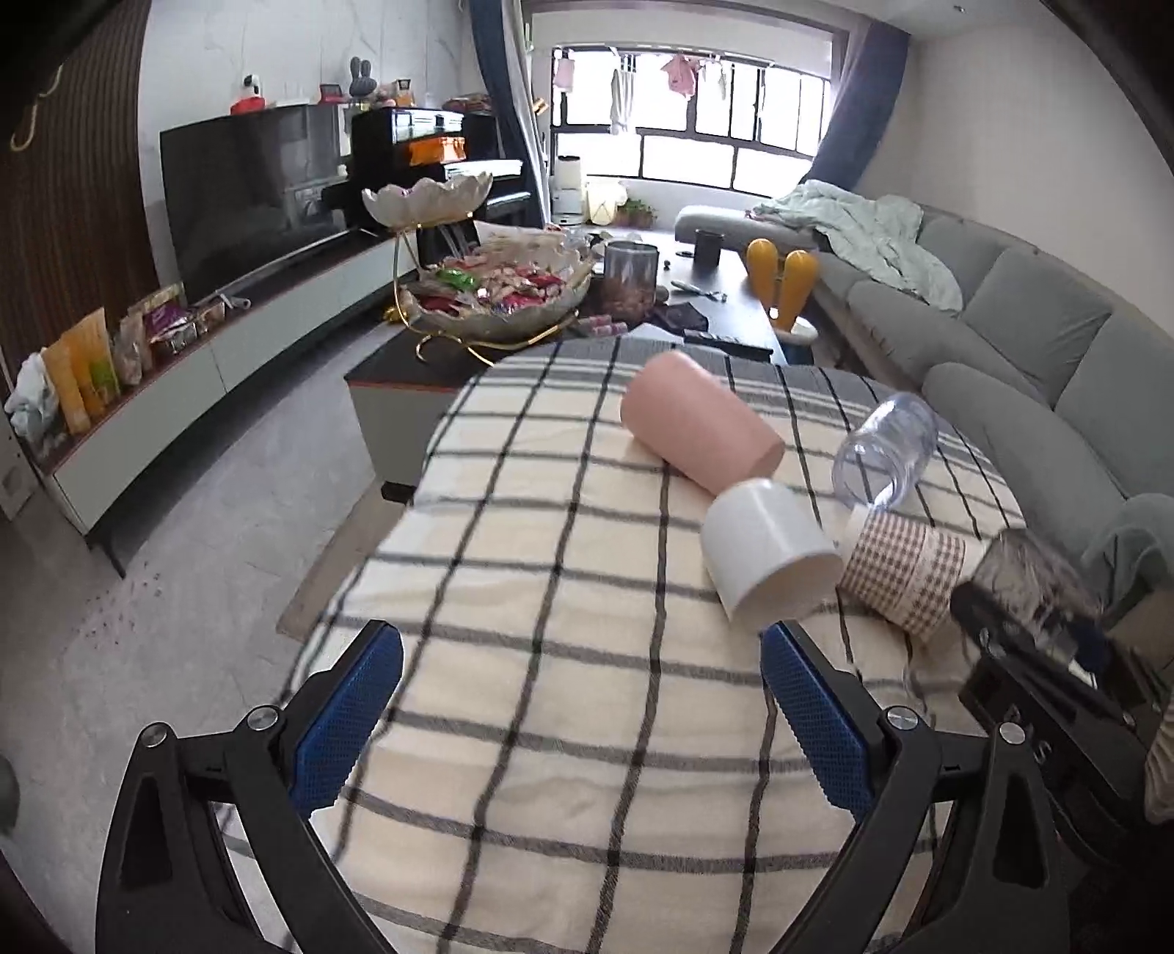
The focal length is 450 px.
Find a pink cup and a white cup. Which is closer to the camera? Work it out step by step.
Pink cup: pixel (674, 409), depth ≈ 29.3 cm
White cup: pixel (772, 564), depth ≈ 19.1 cm
Compare the depths: 19.1 < 29.3
Answer: white cup
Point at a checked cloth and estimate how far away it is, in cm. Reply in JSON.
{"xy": [580, 770], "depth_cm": 17.5}
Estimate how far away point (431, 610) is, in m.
0.234
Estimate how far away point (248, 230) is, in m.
1.157
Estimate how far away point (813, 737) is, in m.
0.075
